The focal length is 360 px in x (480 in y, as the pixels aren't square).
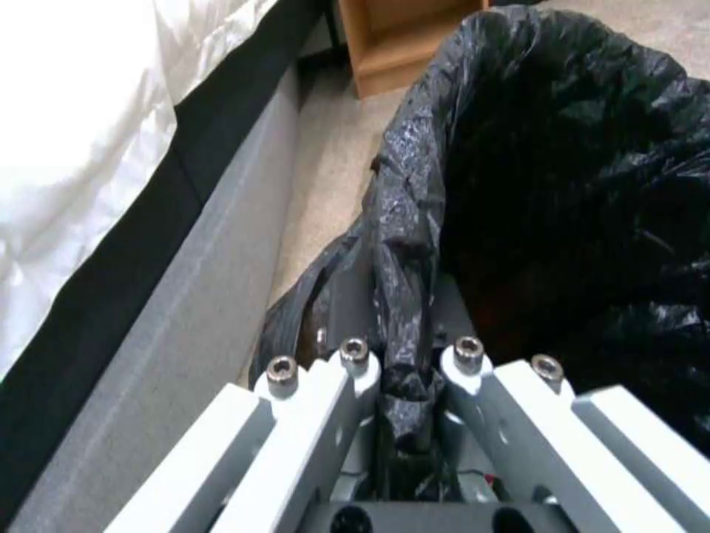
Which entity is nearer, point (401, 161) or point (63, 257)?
point (401, 161)

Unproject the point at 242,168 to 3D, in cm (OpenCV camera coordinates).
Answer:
(-20.0, -13.2, 65.3)

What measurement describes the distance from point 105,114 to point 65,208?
77 mm

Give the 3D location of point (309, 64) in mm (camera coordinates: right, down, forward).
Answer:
(-172, -593, 1420)

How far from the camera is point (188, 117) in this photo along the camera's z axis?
1.762 feet

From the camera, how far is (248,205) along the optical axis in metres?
0.646

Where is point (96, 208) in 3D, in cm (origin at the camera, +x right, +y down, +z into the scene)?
(-25.1, -4.2, 35.1)

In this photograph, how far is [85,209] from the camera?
34.0 cm

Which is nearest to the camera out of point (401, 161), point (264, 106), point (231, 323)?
point (401, 161)

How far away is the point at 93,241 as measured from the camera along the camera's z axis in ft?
1.171

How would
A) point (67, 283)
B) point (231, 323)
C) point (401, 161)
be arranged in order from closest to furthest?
point (401, 161) → point (67, 283) → point (231, 323)

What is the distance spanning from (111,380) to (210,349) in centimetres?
13.9

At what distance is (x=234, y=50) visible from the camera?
65.5 centimetres

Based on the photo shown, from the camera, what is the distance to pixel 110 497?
0.374 meters

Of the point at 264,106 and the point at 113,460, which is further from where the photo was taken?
the point at 264,106

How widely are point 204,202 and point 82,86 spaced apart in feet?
0.849

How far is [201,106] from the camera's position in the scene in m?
0.567

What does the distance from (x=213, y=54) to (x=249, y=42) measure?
183mm

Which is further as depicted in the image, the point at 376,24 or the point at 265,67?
the point at 376,24

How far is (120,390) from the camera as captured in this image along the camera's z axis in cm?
38.9

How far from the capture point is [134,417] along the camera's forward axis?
399 millimetres

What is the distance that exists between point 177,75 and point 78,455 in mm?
343

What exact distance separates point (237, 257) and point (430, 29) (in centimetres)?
87.5
